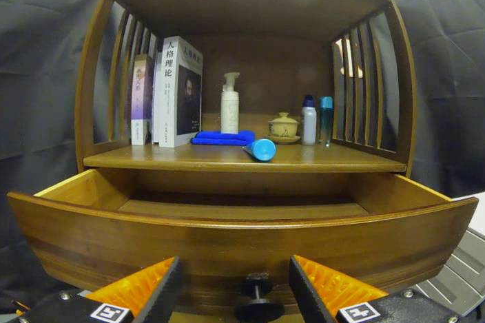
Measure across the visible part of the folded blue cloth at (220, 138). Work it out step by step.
Real size ≈ 13.9 cm
Opposite edges: (193, 138), (255, 138)
Apparent size = 255 − 193 = 62 px
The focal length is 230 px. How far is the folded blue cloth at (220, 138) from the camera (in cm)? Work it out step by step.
Distance = focal length × real size ÷ apparent size = 230 × 13.9 ÷ 62 = 51.6 cm
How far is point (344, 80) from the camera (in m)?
0.51
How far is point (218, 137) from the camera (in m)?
0.50
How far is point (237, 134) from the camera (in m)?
0.50
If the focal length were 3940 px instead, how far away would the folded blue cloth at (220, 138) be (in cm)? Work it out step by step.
Distance = focal length × real size ÷ apparent size = 3940 × 13.9 ÷ 62 = 883.3 cm
